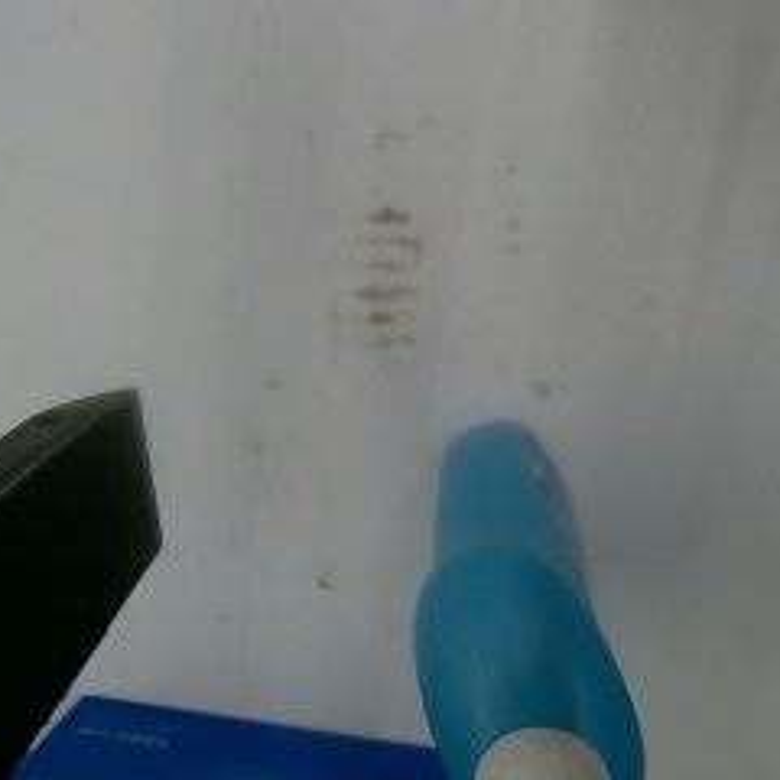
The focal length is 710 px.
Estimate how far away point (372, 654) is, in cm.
35.9
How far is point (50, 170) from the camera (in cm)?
31.9
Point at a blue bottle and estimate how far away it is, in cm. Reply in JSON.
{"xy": [515, 635], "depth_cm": 17.8}
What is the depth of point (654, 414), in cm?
32.3
